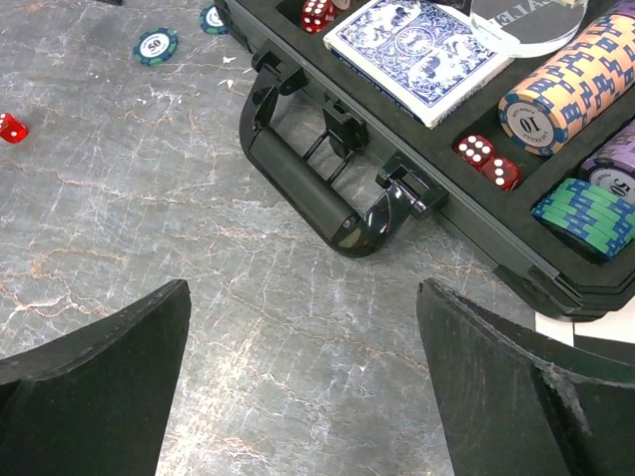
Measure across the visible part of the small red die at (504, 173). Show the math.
Real size ≈ 1.8 cm
Edges: (489, 161), (517, 183)
Apparent size = sqrt((517 - 489)^2 + (183 - 161)^2) = 36 px
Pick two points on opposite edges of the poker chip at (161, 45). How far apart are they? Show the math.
Real size ≈ 3.9 cm
Edges: (134, 53), (177, 41)
Apparent size = sqrt((177 - 134)^2 + (53 - 41)^2) = 45 px
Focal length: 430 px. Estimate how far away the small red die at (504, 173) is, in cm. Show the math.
Depth = focal length * real size / apparent size = 430 * 1.8 / 36 = 21.5 cm
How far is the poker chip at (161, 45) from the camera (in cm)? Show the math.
Depth = focal length * real size / apparent size = 430 * 3.9 / 45 = 37.3 cm
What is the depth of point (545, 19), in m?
0.227
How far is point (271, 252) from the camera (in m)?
0.278
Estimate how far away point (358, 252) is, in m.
0.250
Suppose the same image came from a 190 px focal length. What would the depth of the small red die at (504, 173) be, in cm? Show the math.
Depth = focal length * real size / apparent size = 190 * 1.8 / 36 = 9.5 cm
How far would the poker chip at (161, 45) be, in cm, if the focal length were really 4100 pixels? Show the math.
Depth = focal length * real size / apparent size = 4100 * 3.9 / 45 = 355.3 cm
